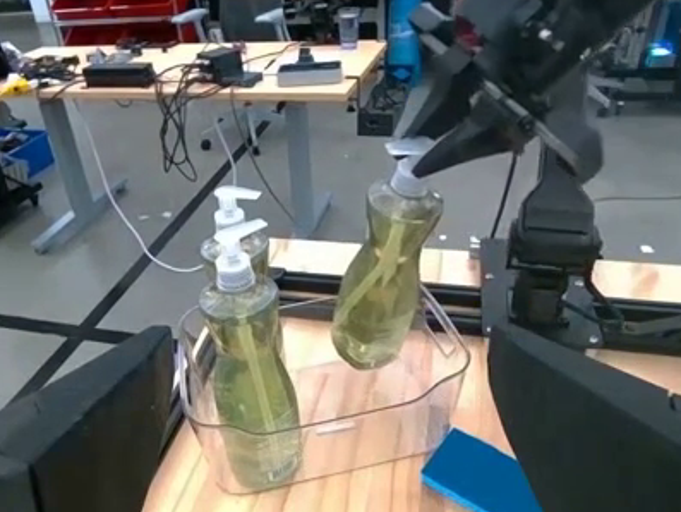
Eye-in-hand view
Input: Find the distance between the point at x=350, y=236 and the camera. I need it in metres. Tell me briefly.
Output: Around 2.51m.
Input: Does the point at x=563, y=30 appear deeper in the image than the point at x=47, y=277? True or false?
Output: false
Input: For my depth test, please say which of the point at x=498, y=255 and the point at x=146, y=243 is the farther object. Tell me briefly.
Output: The point at x=146, y=243 is farther.
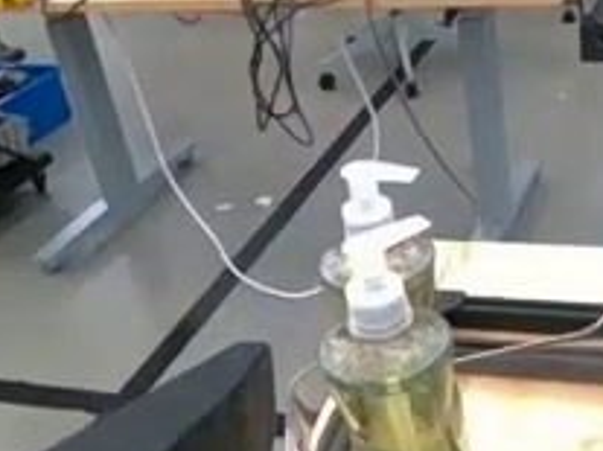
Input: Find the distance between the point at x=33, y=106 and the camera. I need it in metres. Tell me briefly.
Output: Around 3.50m.
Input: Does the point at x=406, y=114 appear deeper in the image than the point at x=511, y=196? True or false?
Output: true
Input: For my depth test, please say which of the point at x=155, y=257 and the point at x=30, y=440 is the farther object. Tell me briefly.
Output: The point at x=155, y=257 is farther.
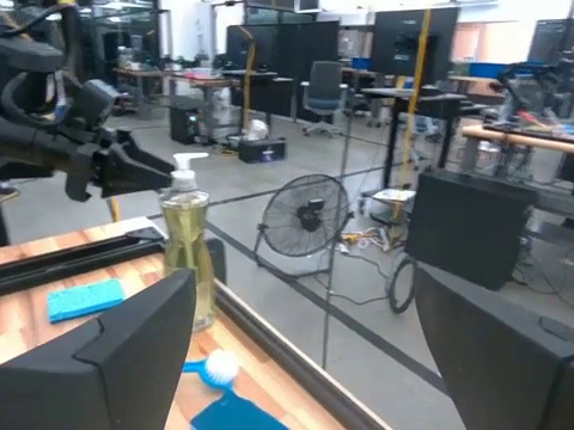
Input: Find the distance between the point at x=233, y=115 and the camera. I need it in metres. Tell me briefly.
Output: Around 5.40m.
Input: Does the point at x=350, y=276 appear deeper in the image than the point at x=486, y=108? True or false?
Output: false
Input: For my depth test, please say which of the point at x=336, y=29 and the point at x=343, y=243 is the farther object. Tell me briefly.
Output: The point at x=336, y=29 is farther.
